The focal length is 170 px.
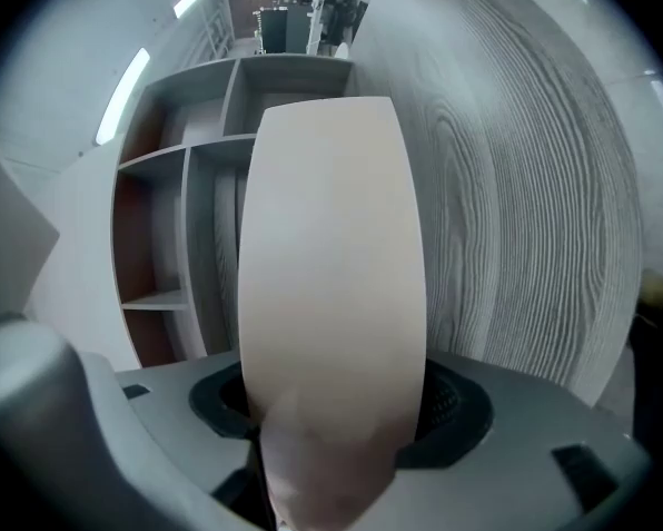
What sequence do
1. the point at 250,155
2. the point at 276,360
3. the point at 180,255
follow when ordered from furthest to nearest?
the point at 180,255
the point at 250,155
the point at 276,360

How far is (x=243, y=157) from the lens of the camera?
0.992 ft

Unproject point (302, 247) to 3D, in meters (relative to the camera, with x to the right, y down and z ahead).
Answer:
(-0.013, -0.008, 0.073)

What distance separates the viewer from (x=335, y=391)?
6.8 centimetres

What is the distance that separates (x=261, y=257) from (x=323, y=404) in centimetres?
7.5

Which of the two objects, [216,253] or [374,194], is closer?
[374,194]

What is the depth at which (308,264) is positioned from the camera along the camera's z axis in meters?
0.073

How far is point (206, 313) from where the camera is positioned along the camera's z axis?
0.295 meters

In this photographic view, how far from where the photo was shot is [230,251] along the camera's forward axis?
1.213ft

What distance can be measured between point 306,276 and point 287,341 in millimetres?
30

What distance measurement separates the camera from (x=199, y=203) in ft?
0.911

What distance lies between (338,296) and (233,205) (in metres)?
0.407

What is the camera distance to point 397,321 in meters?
0.071

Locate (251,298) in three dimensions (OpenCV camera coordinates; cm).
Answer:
(-3.6, 1.5, 7.1)

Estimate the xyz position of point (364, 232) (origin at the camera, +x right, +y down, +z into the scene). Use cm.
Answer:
(1.5, -1.5, 7.5)

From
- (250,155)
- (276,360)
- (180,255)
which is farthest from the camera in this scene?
(180,255)

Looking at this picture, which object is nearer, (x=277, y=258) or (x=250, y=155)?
(x=277, y=258)

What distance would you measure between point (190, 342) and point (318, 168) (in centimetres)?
56.9

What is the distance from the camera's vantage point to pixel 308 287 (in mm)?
72

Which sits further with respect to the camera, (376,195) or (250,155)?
(250,155)

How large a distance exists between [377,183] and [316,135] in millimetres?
44

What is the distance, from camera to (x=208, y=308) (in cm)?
30.4

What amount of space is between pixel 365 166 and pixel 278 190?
0.046m
